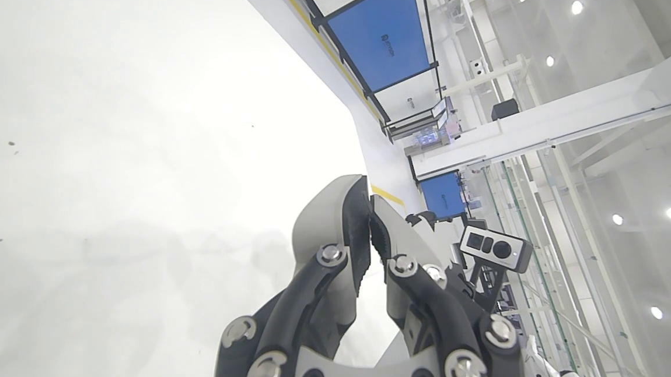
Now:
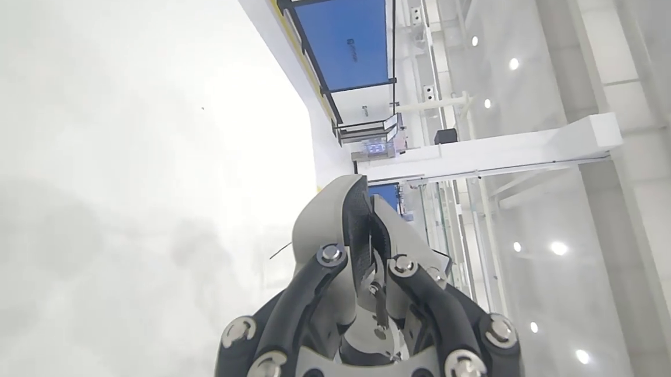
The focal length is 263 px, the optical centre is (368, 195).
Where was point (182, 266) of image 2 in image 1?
[254, 268]
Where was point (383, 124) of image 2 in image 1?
[431, 113]
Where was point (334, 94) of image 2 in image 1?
[377, 94]
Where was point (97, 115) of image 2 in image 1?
[164, 145]
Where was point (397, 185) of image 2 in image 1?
[457, 172]
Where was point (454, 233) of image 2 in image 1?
[533, 214]
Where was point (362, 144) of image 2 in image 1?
[413, 137]
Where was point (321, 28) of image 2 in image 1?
[355, 33]
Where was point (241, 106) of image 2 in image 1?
[286, 118]
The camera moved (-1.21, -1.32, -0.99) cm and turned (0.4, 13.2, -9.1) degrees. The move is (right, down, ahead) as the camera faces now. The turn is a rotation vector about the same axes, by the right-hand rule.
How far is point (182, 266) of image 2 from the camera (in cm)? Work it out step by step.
Same point in image 1: (254, 268)
Lens distortion: small
With the camera's turn undone = (254, 268) rotated by (-0.4, -13.2, 9.1) degrees = (160, 254)
Shift in x = 160 - 182 = -22 px
Pixels from centre = 160 - 368 = -208 px
Depth = (focal length * move right - pixels from centre * move ahead) / shift = (263 * (-1.21) - (-208) * (-0.99)) / (-22) = (-318.23 - 205.92) / (-22) = -524.15 / (-22) = 23.8 cm
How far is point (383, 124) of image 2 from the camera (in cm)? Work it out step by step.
Same point in image 1: (431, 113)
Lens distortion: small
With the camera's turn undone = (431, 113) rotated by (-0.4, -13.2, 9.1) degrees = (381, 124)
Shift in x = 381 - 383 = -2 px, too small to triangulate
Depth: about 355.7 cm
